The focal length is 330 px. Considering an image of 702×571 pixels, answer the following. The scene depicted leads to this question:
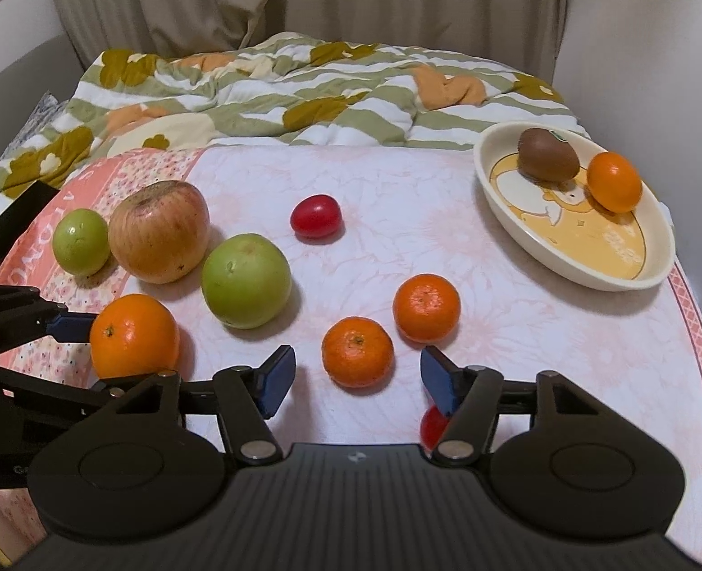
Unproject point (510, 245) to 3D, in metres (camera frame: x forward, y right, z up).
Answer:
(0.226, 0.116, 0.029)

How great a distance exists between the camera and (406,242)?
0.751ft

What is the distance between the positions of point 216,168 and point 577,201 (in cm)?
33.7

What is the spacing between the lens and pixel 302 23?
40.46 inches

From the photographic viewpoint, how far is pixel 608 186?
0.719 ft

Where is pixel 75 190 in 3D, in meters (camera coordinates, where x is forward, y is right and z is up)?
(0.277, -0.315, 0.104)

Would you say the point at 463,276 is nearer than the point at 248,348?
No

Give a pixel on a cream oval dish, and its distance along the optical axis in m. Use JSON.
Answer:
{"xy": [572, 266], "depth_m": 0.174}

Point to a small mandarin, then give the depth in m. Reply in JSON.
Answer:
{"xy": [358, 352], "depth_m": 0.157}

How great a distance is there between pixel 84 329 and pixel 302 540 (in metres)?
0.192

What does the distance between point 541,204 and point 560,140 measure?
2.53 inches

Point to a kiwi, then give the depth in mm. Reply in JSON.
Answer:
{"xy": [548, 155], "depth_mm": 236}

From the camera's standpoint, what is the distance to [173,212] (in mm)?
177

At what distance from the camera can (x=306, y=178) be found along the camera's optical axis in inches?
10.67

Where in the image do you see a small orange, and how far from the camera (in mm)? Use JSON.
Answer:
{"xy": [615, 181], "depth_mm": 214}

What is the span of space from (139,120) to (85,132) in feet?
0.689

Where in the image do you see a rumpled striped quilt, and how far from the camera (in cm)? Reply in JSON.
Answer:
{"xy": [284, 94], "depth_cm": 72.2}

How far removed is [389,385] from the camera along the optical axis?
0.174 meters

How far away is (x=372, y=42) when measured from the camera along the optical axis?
1105 mm

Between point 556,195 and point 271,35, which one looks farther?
point 271,35

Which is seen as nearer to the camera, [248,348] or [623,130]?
[248,348]

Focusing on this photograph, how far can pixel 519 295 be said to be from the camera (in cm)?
20.2
